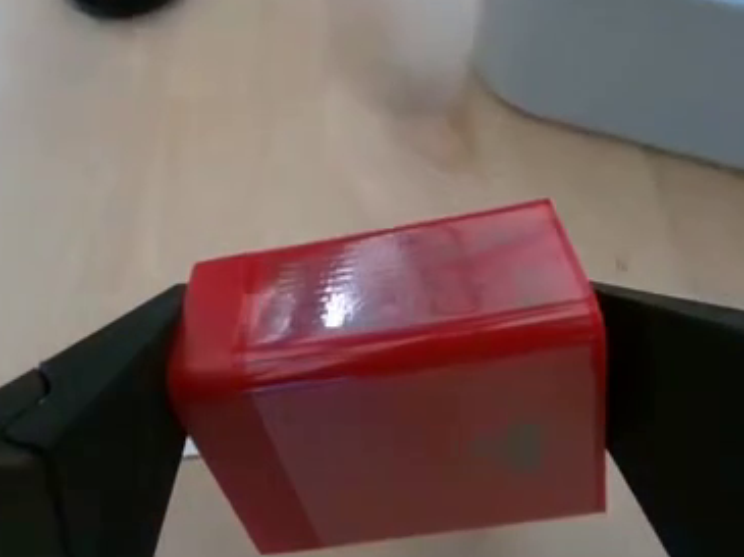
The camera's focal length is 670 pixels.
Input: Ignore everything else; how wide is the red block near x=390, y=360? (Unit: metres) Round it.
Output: 0.05
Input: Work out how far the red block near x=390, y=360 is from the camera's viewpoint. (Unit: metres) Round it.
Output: 0.08
